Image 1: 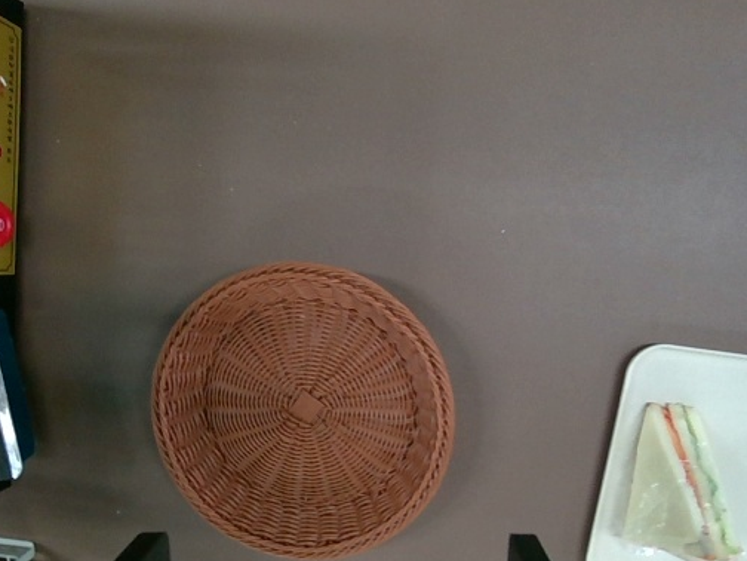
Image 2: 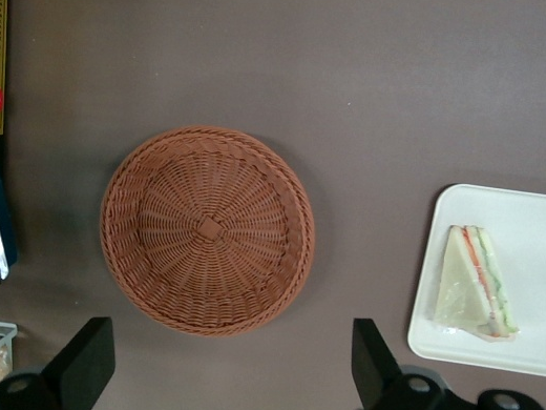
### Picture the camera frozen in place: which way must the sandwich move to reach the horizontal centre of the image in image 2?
Left

